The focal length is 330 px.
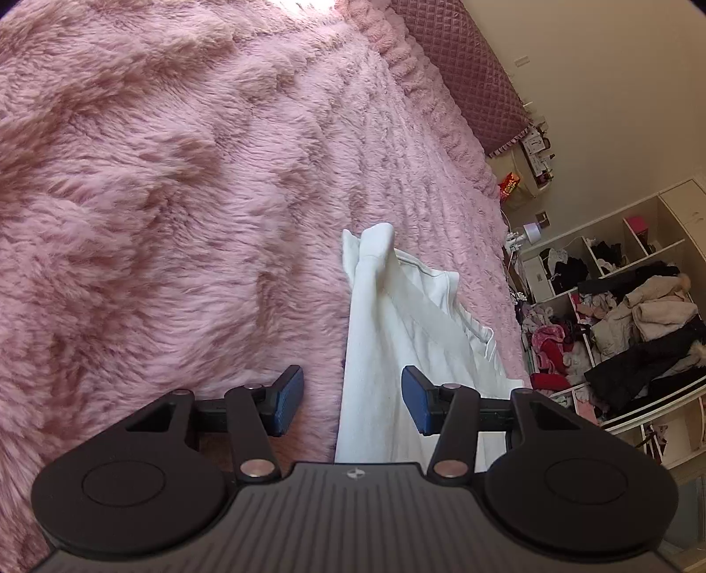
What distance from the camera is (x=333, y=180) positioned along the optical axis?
275 mm

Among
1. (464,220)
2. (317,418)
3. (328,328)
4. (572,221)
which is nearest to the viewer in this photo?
(317,418)

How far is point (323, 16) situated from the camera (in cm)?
60.4

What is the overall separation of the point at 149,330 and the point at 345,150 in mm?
285

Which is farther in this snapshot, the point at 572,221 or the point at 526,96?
the point at 572,221

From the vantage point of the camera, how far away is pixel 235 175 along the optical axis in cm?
17.1

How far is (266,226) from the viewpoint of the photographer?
0.175m

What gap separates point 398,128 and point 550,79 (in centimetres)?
176.7

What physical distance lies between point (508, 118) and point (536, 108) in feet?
1.324

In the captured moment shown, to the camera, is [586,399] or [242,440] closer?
[242,440]

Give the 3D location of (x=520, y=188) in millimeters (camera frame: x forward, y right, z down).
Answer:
(1851, 1047, -683)

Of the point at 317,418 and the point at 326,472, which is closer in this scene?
the point at 326,472

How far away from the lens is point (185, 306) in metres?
0.121

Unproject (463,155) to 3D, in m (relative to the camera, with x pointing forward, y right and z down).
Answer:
(1.324, 0.480, -0.620)

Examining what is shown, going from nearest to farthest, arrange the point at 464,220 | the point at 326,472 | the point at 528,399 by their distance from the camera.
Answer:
the point at 326,472 → the point at 528,399 → the point at 464,220

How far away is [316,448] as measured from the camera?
0.494ft

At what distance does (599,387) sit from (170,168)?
230.8cm

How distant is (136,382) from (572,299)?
9.045 feet

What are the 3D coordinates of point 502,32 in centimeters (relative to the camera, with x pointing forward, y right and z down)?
(137.1, 88.6, -159.1)

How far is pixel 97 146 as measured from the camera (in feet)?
0.325

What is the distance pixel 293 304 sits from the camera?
176mm

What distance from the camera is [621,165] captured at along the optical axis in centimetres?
183.2

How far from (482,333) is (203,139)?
1.580 feet
